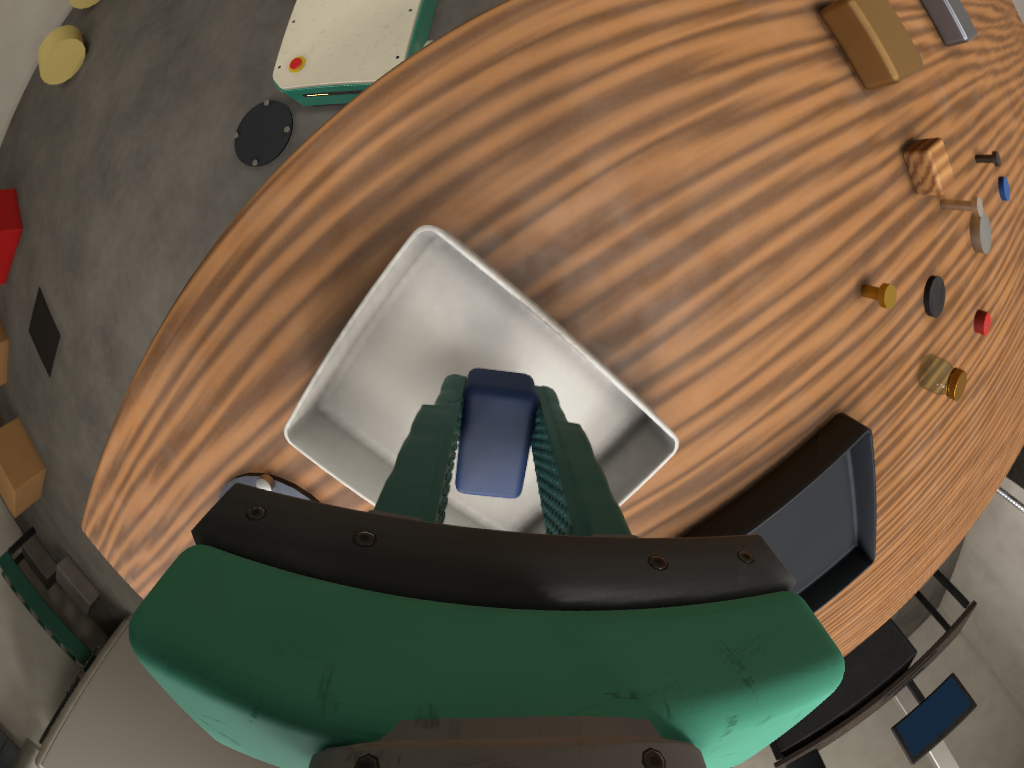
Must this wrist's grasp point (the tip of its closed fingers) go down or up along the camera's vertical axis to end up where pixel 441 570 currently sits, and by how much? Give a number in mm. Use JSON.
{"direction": "down", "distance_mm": 24}

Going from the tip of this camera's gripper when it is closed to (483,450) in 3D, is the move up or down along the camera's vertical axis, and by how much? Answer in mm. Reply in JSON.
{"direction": "down", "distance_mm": 22}

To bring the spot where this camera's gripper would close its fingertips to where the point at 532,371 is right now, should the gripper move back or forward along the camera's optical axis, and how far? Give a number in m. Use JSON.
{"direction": "forward", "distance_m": 0.055}

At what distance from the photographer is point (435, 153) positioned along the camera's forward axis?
0.217 meters

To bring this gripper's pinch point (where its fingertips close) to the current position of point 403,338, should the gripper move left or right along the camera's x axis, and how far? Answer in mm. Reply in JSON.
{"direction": "left", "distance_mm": 65}

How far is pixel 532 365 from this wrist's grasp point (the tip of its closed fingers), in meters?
0.062

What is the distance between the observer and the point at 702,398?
10.94 inches

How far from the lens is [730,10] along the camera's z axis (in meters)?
0.173

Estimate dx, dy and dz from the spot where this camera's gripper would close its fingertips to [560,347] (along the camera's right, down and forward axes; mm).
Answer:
(40, -33, 50)

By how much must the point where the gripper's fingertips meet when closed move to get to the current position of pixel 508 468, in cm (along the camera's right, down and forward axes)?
(0.6, 3.2, -2.0)

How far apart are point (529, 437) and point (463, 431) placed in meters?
0.031

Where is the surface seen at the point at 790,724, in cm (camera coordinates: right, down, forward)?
(5.5, 6.7, 4.2)

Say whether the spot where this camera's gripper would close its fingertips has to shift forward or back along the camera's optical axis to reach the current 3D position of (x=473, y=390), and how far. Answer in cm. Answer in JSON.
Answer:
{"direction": "back", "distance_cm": 3.2}

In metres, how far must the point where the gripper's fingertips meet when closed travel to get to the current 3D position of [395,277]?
0.093

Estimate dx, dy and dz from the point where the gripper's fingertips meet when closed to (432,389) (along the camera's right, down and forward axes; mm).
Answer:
(-47, -5, 57)

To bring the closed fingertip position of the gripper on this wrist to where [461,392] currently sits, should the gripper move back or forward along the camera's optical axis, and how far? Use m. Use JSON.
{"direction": "back", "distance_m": 0.029}

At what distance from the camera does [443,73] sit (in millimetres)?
198

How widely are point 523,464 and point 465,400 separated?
0.043m

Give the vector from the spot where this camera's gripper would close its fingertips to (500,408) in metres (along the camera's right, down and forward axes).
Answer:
(0.002, 0.002, -0.031)

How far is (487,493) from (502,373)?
2.42 inches
